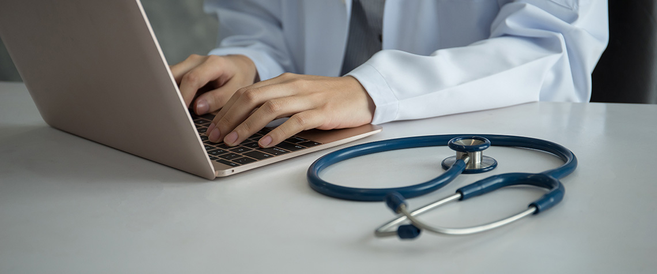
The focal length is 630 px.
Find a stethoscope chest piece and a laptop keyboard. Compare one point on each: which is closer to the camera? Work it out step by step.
Stethoscope chest piece: at (470, 154), depth ≈ 55.1 cm
Laptop keyboard: at (245, 146), depth ≈ 63.2 cm
Compare the depths: 55.1 < 63.2
Closer: stethoscope chest piece
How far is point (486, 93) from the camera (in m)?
0.77
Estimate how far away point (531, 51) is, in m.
0.84
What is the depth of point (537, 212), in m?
0.46
